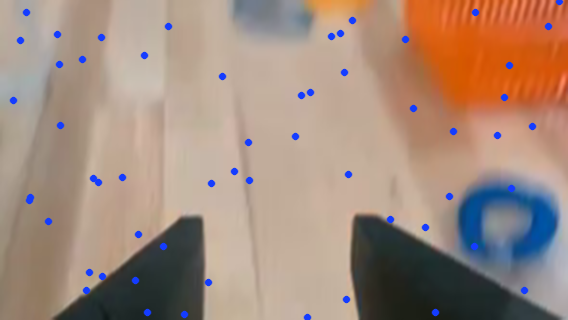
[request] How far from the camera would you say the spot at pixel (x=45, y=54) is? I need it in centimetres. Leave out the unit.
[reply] 43.8
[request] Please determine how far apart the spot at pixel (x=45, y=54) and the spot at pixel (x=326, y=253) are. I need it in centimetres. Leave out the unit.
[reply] 26.5
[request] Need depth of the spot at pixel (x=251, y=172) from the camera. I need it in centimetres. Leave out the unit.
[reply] 34.5
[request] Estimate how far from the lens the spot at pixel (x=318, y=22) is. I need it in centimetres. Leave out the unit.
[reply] 46.3
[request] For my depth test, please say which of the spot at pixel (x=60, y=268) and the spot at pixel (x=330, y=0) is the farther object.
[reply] spot at pixel (x=330, y=0)
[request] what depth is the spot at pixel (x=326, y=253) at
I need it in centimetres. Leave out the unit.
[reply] 30.3
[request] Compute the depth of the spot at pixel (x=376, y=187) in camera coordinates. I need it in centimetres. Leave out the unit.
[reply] 33.5
